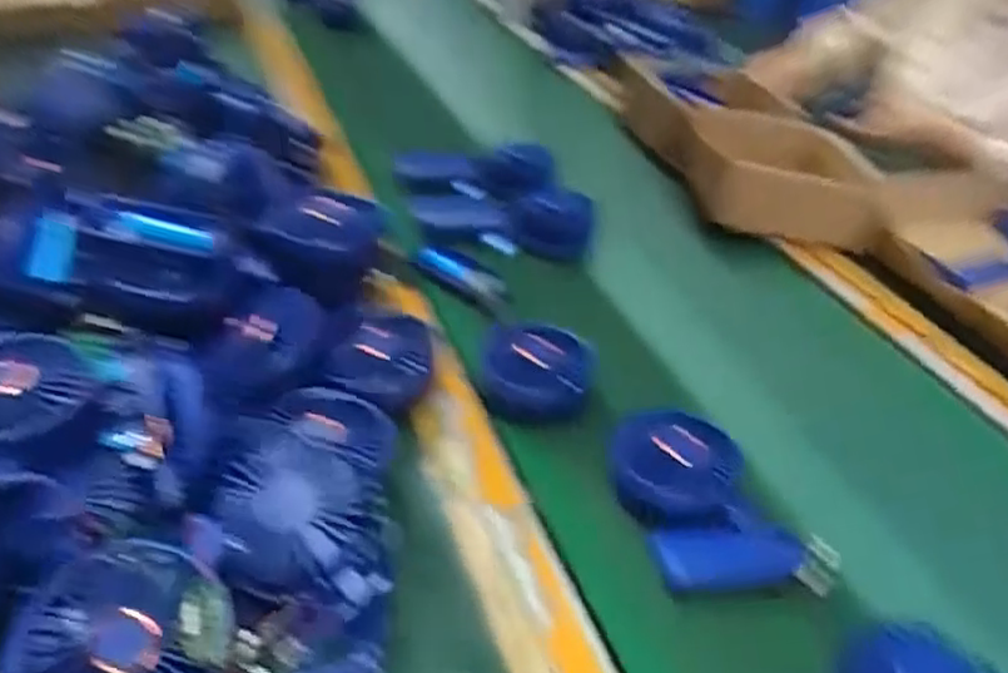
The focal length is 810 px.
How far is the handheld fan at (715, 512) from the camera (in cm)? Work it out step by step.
Endpoints: (654, 409), (825, 596)
Physical span ~ 16.1 cm
Span in pixels = sqrt((825 - 654)**2 + (596 - 409)**2) = 253 px
Depth = focal length * physical span / span in pixels = 810 * 16.1 / 253 = 51.5 cm
